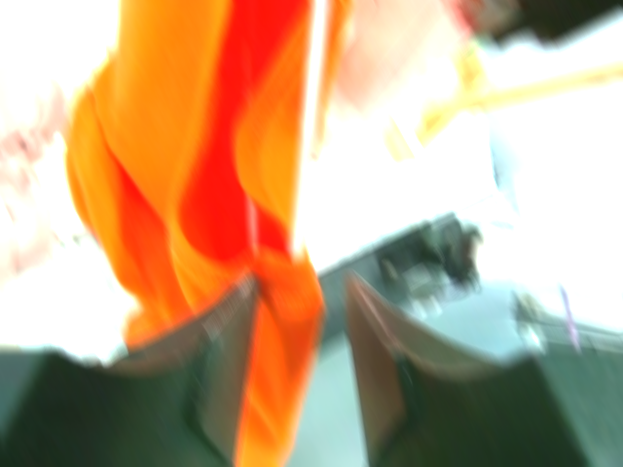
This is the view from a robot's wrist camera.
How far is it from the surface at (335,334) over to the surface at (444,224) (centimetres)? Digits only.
28.5

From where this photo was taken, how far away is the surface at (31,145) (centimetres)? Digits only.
33.0

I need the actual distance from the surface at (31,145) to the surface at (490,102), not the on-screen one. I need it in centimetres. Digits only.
55.1

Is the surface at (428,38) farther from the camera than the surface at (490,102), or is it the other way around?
surface at (490,102)

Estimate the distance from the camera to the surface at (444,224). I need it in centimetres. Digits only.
68.0

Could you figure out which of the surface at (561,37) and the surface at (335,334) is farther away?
surface at (335,334)

